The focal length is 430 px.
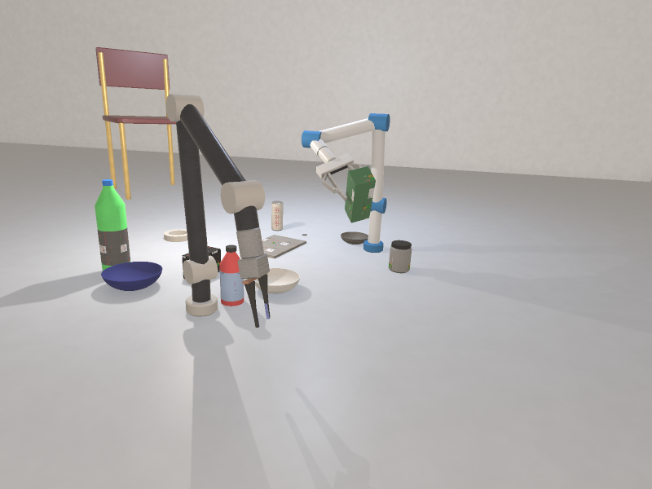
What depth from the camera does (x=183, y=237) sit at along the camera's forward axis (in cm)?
181.0

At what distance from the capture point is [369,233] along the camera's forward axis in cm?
178.2

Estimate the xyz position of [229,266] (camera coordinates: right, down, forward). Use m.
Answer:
(-0.271, 0.063, 1.215)

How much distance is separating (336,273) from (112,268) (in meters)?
0.731

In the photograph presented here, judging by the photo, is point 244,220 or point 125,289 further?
point 125,289

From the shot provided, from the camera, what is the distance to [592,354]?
1.080 metres

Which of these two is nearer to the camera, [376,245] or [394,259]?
[394,259]

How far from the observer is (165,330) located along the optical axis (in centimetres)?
110.1

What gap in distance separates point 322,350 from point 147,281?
1.975 ft

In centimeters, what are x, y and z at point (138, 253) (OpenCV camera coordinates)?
(-71.0, 3.6, 164.4)

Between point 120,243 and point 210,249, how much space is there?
0.283 meters

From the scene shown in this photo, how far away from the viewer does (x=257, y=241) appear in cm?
92.7

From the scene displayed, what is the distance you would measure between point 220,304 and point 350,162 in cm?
67.2

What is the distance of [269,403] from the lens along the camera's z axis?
2.785 feet

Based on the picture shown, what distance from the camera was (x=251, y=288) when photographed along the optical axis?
3.026 feet

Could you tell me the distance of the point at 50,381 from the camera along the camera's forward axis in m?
0.883

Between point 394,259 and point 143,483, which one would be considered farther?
point 394,259

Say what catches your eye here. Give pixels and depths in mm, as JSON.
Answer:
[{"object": "can", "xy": [277, 215], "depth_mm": 2004}, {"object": "bottle", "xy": [112, 226], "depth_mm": 1371}]
